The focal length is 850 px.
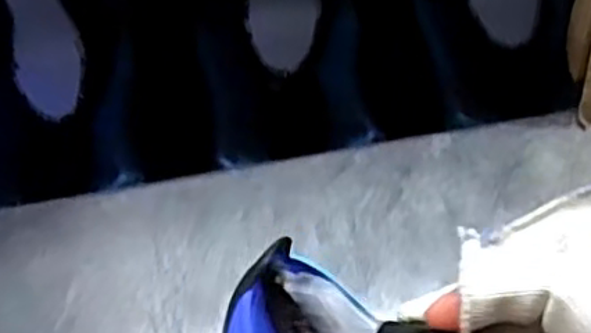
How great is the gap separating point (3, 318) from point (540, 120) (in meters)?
0.40

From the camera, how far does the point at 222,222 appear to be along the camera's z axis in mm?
599

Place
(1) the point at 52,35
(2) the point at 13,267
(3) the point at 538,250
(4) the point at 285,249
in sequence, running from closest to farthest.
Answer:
(4) the point at 285,249 → (3) the point at 538,250 → (2) the point at 13,267 → (1) the point at 52,35

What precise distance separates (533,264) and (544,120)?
0.14m

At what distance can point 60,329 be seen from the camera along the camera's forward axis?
56.6 cm

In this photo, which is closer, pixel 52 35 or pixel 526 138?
pixel 526 138

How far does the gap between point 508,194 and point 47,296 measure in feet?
1.04

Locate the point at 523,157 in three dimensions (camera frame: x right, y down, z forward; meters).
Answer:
(0.167, -0.007, 0.609)

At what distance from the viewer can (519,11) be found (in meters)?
0.72

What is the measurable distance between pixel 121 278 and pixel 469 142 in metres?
0.26

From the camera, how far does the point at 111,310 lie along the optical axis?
569 mm

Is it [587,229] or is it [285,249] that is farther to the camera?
[587,229]

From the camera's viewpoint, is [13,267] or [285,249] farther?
[13,267]

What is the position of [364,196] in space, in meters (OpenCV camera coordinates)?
(0.049, 0.021, 0.601)

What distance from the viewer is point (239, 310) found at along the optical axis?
294mm

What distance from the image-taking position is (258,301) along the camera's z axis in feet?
0.99

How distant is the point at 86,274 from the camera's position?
1.917ft

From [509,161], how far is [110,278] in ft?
0.95

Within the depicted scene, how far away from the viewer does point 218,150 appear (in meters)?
0.69

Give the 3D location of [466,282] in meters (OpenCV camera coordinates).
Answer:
(0.051, 0.035, 0.252)

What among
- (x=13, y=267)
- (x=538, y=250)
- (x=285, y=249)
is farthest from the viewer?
(x=13, y=267)

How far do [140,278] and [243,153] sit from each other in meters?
0.15

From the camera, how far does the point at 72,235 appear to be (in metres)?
0.60
